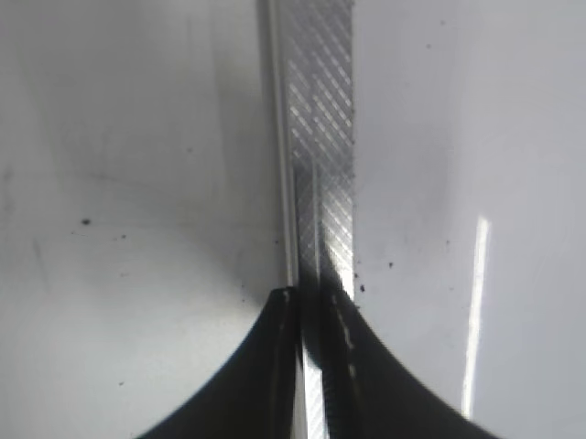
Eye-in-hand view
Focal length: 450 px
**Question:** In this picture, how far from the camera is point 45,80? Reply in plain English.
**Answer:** The range from the camera to point 45,80 is 99 mm.

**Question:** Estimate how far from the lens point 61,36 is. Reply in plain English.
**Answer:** The range from the camera to point 61,36 is 97 mm.

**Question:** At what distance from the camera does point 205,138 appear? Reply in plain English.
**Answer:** Measured from the camera, point 205,138 is 110 mm away.

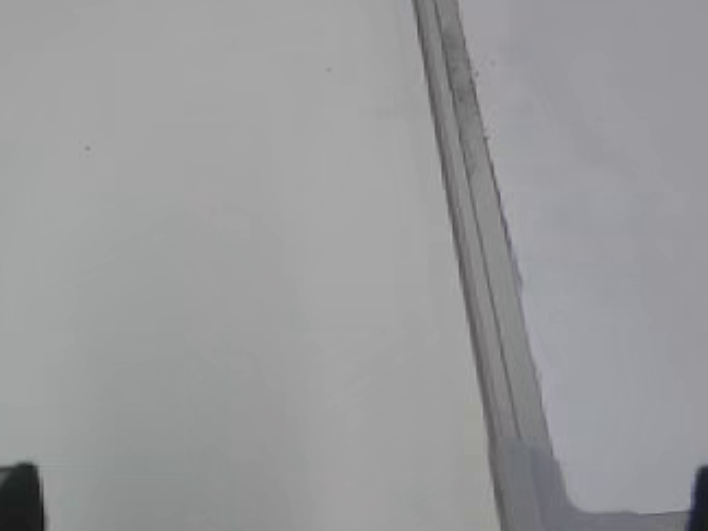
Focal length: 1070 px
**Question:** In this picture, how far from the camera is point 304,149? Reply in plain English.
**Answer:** The range from the camera to point 304,149 is 477 mm.

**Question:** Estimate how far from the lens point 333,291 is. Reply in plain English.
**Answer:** The range from the camera to point 333,291 is 429 mm.

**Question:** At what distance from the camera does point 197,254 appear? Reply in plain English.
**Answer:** Measured from the camera, point 197,254 is 444 mm away.

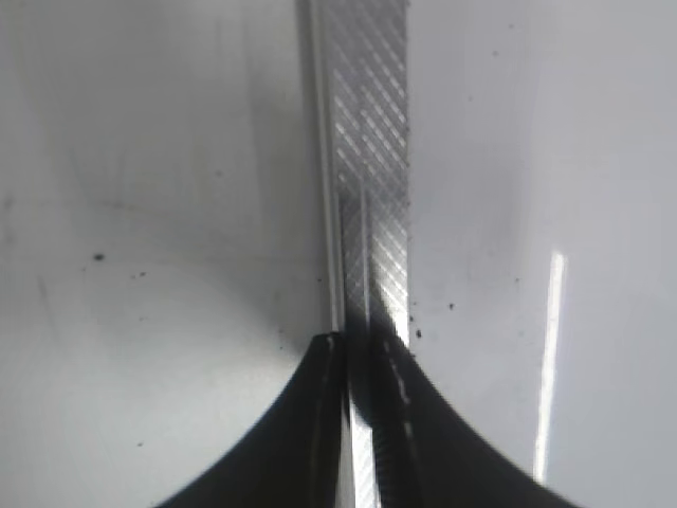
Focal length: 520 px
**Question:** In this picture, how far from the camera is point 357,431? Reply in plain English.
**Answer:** The range from the camera to point 357,431 is 127 mm.

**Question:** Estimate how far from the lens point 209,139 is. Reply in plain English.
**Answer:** The range from the camera to point 209,139 is 107 mm.

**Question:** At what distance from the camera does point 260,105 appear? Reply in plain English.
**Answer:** Measured from the camera, point 260,105 is 107 mm away.

